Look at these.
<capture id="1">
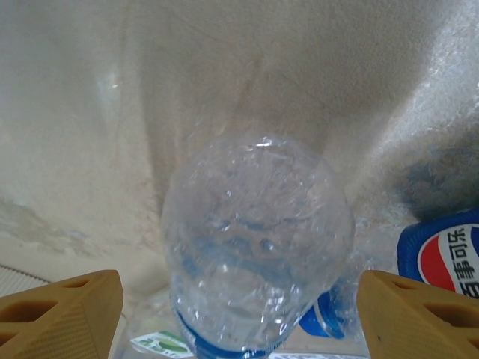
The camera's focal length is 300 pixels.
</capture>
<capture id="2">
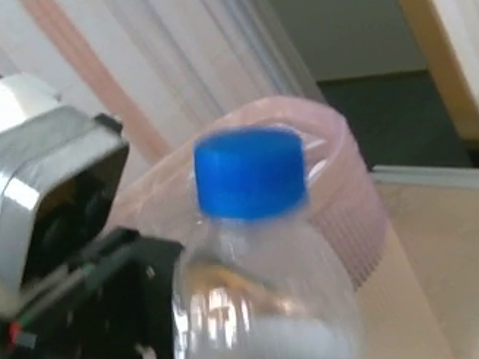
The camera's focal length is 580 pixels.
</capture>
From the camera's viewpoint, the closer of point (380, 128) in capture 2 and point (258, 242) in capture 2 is point (258, 242) in capture 2.
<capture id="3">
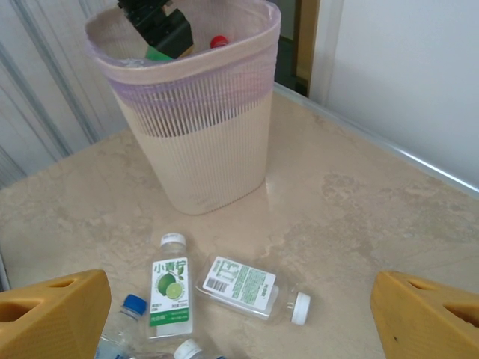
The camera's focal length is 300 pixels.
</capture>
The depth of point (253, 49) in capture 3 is 0.345 m.
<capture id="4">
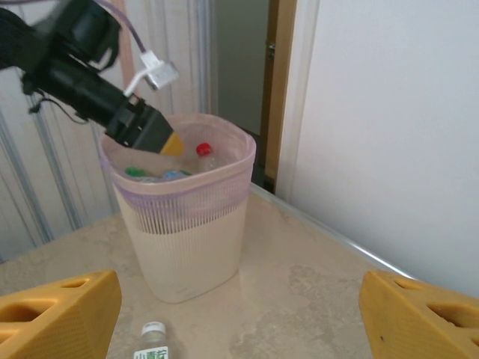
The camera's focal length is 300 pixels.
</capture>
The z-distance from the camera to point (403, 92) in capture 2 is 2.751 m.
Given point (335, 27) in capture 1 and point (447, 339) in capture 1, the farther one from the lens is point (335, 27) in capture 1.
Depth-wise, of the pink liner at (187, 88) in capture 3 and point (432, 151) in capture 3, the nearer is the pink liner at (187, 88) in capture 3.
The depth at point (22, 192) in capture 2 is 0.161 m.
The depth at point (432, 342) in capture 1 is 0.060 m.
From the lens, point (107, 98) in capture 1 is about 0.118 m away.
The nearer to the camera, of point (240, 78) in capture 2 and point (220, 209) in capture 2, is point (220, 209) in capture 2.
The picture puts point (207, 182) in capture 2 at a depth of 0.155 m.
